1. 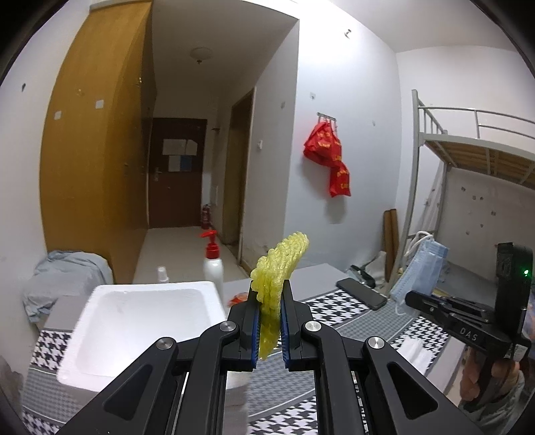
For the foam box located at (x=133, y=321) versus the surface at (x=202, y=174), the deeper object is the surface at (x=202, y=174).
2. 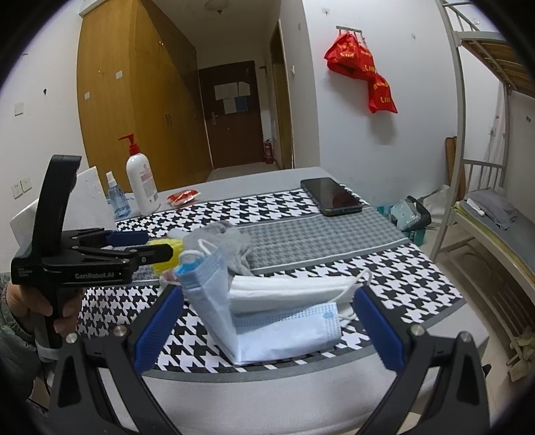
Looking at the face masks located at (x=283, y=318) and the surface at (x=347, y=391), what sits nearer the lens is the surface at (x=347, y=391).
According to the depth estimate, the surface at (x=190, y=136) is 2.48 metres from the camera.
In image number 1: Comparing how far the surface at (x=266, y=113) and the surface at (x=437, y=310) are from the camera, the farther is the surface at (x=266, y=113).
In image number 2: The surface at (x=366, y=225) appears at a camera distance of 0.30 metres.
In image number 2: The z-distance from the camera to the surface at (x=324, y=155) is 1.29 metres.
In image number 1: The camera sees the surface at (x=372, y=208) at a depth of 1.97 metres.
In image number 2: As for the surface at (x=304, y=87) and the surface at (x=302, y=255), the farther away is the surface at (x=304, y=87).
